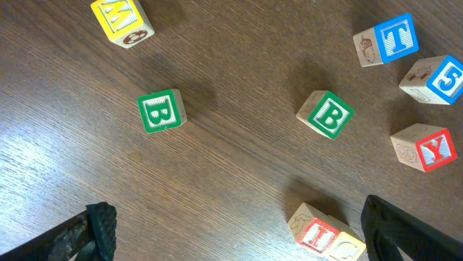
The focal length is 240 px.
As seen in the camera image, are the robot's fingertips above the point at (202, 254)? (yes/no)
yes

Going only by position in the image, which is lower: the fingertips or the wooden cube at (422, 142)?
the fingertips

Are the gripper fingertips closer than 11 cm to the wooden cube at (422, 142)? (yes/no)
no

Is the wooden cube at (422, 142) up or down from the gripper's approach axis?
down

